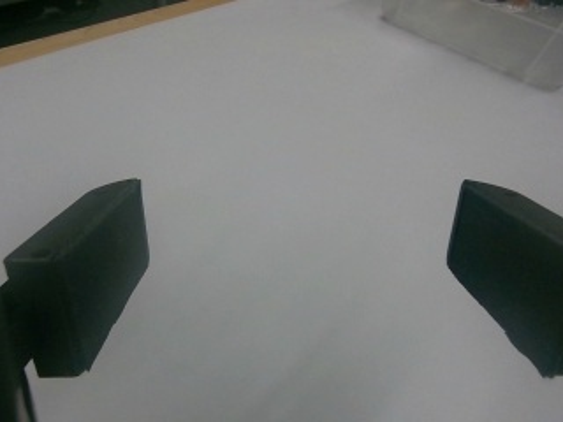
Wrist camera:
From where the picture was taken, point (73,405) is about 154 millimeters away.
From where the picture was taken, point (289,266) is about 210 millimeters away.
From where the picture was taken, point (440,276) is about 213 millimeters away.
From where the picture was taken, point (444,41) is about 411 millimeters away.
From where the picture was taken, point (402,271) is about 213 millimeters away.
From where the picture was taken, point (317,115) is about 309 millimeters away.
